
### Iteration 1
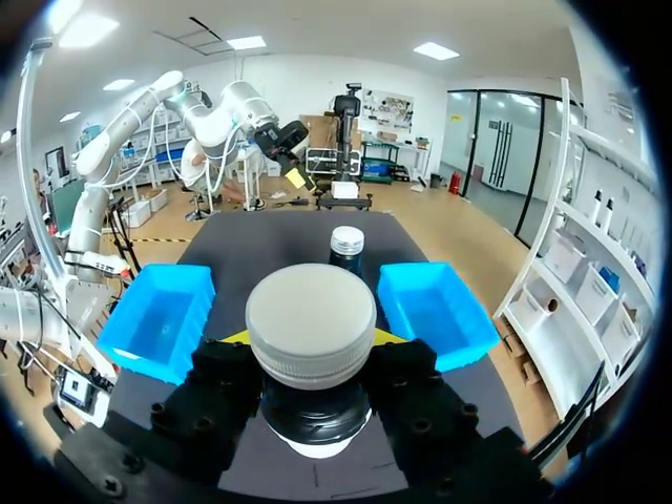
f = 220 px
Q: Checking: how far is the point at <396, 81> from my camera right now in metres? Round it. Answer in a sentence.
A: The image puts the point at <396, 81> at a depth of 3.4 metres.
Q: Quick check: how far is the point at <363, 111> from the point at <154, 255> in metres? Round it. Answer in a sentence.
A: distance from the point at <363, 111> to the point at <154, 255> is roughly 4.1 metres
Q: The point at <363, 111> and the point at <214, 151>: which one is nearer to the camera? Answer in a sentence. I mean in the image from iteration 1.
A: Between the point at <363, 111> and the point at <214, 151>, the lens is nearest to the point at <214, 151>.

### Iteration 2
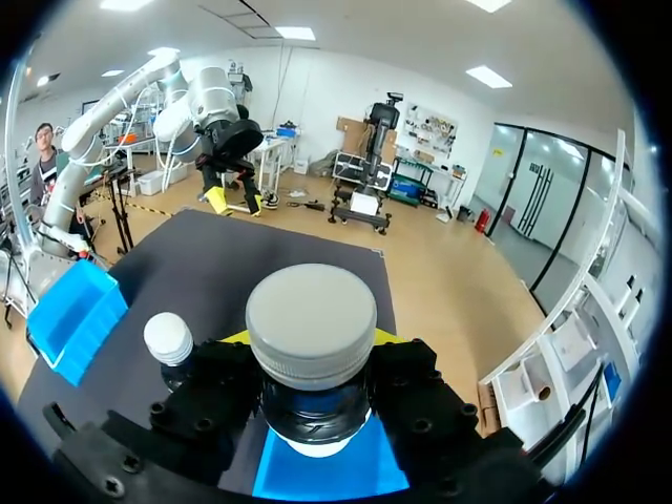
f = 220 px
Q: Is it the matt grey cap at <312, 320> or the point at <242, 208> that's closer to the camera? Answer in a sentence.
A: From the camera's viewpoint, the closer of the matt grey cap at <312, 320> and the point at <242, 208> is the matt grey cap at <312, 320>.
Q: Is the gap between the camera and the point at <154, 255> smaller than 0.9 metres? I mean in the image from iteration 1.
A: No.
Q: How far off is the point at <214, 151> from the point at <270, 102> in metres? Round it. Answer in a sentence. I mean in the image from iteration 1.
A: From the point at <270, 102> to the point at <214, 151> it is 3.9 metres.

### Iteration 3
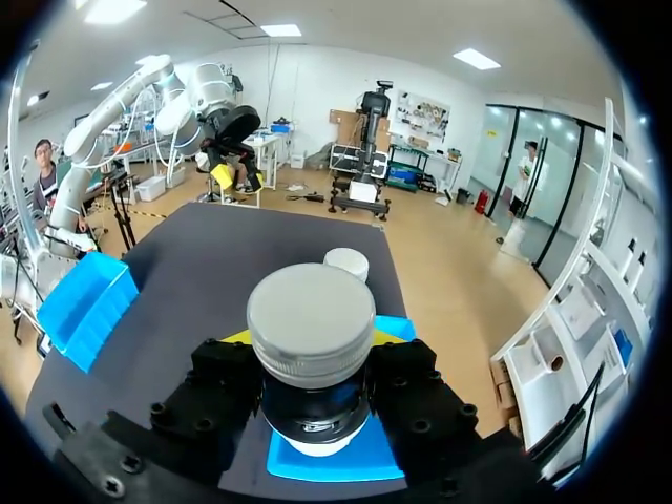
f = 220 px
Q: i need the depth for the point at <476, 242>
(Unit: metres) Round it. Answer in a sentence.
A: The camera is separated from the point at <476, 242> by 2.4 metres.
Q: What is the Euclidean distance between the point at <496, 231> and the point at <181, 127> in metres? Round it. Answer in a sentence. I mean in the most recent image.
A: Taking depth into account, the point at <496, 231> and the point at <181, 127> are 3.9 metres apart.
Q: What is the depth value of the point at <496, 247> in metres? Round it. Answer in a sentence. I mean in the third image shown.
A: The point at <496, 247> appears at a camera distance of 2.3 metres.
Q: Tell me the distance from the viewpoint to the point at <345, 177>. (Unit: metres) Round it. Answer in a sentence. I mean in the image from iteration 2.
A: Measured from the camera, the point at <345, 177> is 3.4 metres away.
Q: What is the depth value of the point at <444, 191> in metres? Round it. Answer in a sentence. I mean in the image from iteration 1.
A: The point at <444, 191> has a depth from the camera of 3.8 metres.
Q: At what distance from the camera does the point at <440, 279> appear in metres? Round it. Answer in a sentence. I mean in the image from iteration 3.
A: The camera is separated from the point at <440, 279> by 1.7 metres.
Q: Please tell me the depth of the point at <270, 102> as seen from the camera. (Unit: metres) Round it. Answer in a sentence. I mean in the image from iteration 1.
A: The image puts the point at <270, 102> at a depth of 3.4 metres.
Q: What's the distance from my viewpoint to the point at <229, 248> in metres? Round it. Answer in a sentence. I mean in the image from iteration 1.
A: The camera sees the point at <229, 248> at a depth of 0.6 metres.
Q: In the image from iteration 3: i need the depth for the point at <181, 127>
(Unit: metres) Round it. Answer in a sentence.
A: The estimated depth of the point at <181, 127> from the camera is 0.4 metres.
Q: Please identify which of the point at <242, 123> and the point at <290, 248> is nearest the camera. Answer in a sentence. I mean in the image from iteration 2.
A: For the point at <242, 123> versus the point at <290, 248>, closer to the camera is the point at <242, 123>.
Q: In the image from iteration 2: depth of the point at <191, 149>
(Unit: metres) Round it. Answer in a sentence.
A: The distance from the camera to the point at <191, 149> is 0.4 metres.
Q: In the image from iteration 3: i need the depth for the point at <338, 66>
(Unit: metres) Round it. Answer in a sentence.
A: The estimated depth of the point at <338, 66> from the camera is 3.0 metres.
